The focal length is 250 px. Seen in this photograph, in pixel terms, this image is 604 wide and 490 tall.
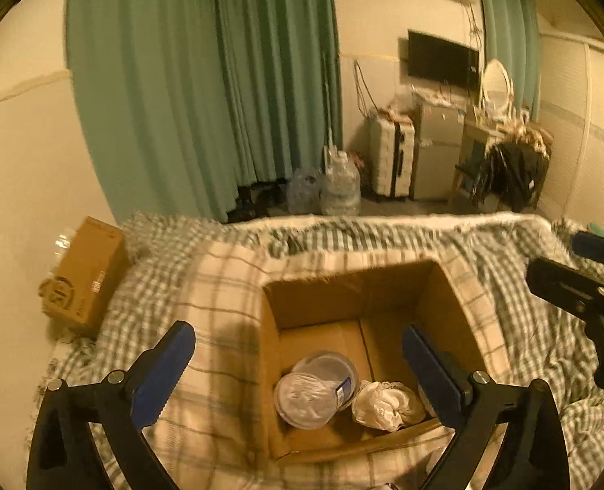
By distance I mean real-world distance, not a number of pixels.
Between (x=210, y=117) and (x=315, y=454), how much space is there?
1769 mm

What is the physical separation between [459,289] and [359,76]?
197.2 cm

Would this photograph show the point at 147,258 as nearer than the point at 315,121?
Yes

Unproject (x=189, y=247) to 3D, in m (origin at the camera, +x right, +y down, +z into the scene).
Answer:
(-0.207, 0.004, 0.431)

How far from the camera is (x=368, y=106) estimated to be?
5.991 ft

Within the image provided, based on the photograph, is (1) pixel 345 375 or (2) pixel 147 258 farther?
(2) pixel 147 258

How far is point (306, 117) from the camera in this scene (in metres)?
1.977

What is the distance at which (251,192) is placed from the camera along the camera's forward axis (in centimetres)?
210.8

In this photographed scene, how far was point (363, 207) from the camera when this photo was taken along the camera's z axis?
184.2 cm

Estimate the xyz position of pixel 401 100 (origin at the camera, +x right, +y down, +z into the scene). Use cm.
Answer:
(81.1, -118.3, 169.9)

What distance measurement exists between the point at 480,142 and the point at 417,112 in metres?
0.641

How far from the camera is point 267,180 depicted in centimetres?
227.6

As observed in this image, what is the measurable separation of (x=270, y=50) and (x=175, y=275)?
6.613 ft

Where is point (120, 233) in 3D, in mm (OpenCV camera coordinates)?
(-342, -24, 387)

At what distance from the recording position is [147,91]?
730mm

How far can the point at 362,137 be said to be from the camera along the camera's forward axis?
199.1 centimetres

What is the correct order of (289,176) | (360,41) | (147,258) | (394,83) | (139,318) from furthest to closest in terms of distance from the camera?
1. (289,176)
2. (394,83)
3. (360,41)
4. (147,258)
5. (139,318)

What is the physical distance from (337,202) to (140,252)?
53.53 inches

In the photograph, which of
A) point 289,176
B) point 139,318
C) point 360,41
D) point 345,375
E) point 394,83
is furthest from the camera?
point 289,176

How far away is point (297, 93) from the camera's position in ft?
5.916

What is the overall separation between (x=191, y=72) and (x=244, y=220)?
1.082 meters

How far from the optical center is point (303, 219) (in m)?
0.632

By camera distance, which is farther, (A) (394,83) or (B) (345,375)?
(A) (394,83)
